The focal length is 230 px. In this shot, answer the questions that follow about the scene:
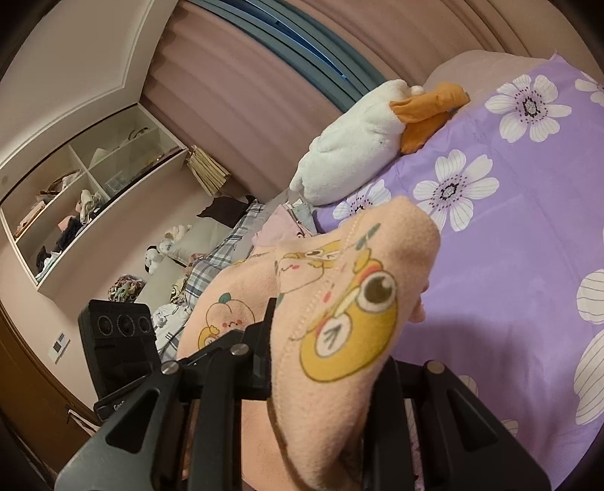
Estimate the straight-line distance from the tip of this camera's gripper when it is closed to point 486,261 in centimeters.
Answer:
27.5

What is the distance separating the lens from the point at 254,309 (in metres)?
0.155

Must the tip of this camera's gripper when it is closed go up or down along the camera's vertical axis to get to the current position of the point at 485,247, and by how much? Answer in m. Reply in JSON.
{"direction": "up", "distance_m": 0.036}

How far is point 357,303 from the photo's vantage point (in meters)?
0.068

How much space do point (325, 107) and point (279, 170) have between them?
2.058 feet

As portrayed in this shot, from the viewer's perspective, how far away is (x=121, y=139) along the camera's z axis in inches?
56.88

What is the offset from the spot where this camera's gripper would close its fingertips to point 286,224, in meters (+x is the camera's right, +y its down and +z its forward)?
(-0.060, -0.116, 0.698)

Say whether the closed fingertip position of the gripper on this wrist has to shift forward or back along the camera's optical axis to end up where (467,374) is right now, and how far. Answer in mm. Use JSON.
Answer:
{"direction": "forward", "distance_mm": 44}

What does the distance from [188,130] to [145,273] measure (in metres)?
1.241

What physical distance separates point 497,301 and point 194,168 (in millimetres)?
2113

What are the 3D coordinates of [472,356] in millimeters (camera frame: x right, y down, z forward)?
(186, 120, 183)

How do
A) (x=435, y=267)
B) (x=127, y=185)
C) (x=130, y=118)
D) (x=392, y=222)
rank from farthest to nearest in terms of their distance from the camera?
(x=130, y=118) > (x=127, y=185) > (x=435, y=267) > (x=392, y=222)

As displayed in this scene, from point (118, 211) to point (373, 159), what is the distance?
5.650ft

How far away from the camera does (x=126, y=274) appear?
1356mm

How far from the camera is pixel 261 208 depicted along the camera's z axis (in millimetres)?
1632

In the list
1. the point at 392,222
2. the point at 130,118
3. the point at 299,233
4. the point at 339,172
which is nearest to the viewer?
the point at 392,222

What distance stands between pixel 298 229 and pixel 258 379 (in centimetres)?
72.8

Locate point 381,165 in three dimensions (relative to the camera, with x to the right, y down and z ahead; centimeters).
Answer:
(22.1, -22.8, 60.1)

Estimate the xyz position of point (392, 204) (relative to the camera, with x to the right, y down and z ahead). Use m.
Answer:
(0.033, -0.016, 0.081)

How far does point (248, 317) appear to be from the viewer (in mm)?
152

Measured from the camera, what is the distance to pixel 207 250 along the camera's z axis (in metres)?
1.461

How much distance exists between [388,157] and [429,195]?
18.4cm

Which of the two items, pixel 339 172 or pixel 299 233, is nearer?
pixel 339 172

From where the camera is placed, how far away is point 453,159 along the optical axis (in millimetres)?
438

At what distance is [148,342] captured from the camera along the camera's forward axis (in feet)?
0.533

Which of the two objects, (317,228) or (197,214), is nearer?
(317,228)
